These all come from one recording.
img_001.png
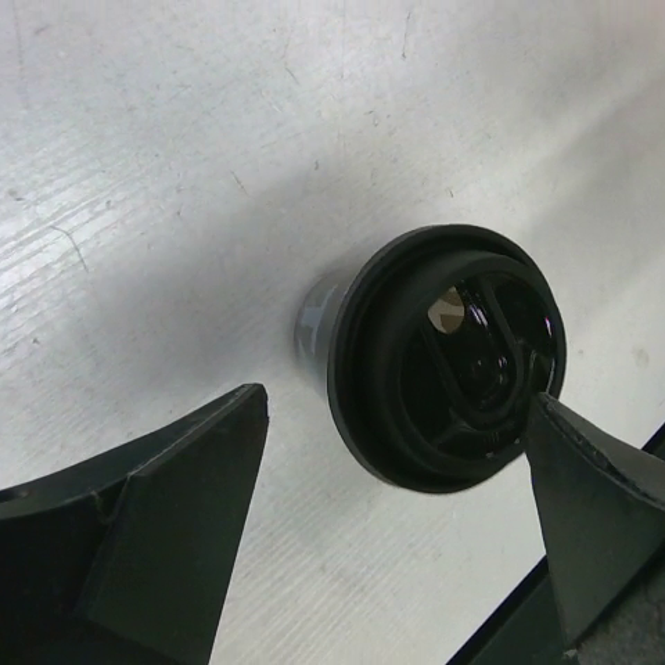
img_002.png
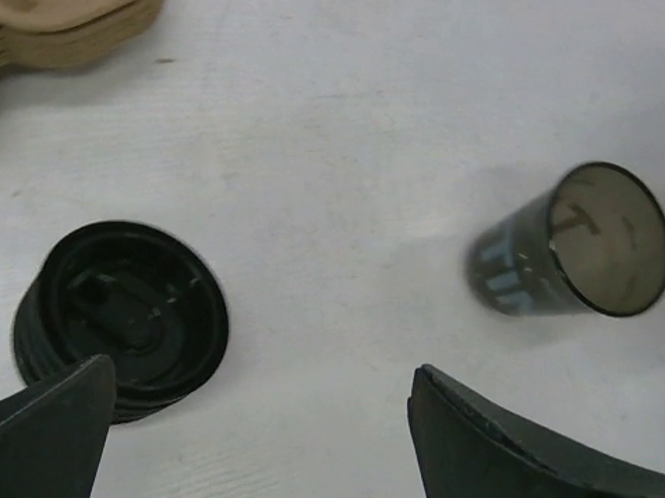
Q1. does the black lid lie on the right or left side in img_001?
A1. Right.

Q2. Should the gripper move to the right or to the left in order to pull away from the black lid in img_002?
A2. Right.

